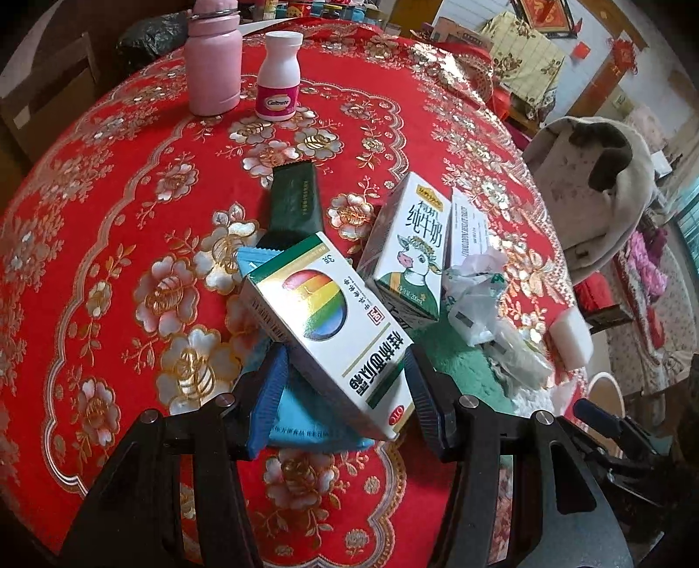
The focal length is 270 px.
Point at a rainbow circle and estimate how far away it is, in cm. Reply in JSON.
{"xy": [309, 286], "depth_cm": 12.3}
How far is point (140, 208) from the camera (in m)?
0.178
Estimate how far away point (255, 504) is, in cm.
11.4
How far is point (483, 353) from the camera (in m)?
0.148
